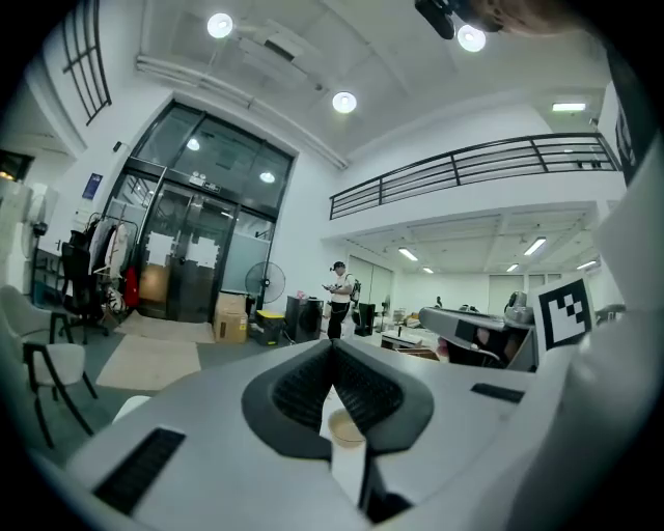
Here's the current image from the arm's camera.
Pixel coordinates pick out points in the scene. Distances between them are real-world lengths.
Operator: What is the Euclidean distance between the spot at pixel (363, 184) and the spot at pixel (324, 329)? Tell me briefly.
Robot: Somewhere around 4.12 m.
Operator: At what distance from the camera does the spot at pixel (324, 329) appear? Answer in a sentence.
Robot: The camera is 3.82 m from the spot at pixel (324, 329).
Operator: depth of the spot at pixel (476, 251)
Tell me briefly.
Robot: Around 4.02 m.
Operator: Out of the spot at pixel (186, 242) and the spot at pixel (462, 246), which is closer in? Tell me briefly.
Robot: The spot at pixel (186, 242), it seems.
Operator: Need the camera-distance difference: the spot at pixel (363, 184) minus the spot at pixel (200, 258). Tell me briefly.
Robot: 1.25 m behind.
